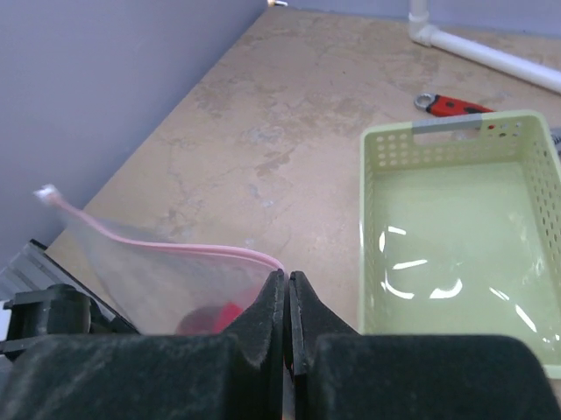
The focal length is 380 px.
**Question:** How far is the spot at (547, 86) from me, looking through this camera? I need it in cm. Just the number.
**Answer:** 52.9

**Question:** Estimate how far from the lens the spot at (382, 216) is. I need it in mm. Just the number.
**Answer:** 506

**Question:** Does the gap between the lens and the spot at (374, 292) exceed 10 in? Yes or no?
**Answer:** yes

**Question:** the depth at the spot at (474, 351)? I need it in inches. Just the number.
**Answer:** 1.3

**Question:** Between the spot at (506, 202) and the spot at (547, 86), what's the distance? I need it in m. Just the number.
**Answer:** 0.205

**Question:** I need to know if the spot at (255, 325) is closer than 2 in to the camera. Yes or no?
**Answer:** no

